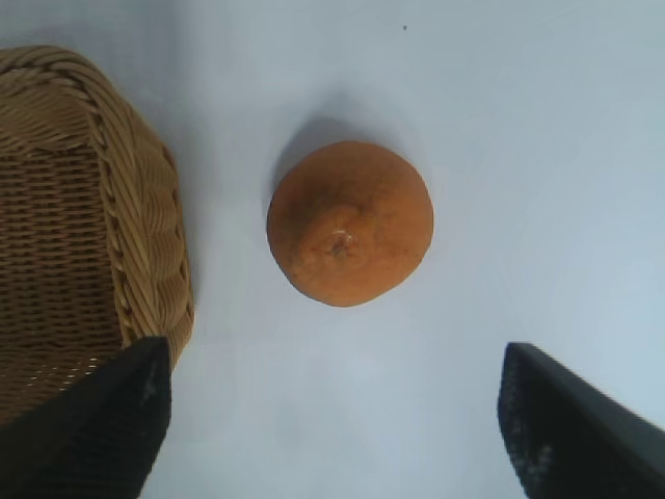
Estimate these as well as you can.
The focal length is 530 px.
The orange @ (349, 222) lies at roughly 0.226 m from the camera.
From the lens, the point at (510, 168) is about 0.277 m away.
Checking the point at (78, 422) against the point at (152, 90), the one with less depth is the point at (78, 422).
The estimated depth of the point at (224, 394) from the camera is 0.324 m.
Between the point at (312, 199) and the point at (97, 21), the lens is nearest to the point at (312, 199).
Measured from the camera, the point at (329, 316) is 0.306 m away.
Straight-line distance, the point at (97, 21) to the orange @ (349, 222): 0.205 m.
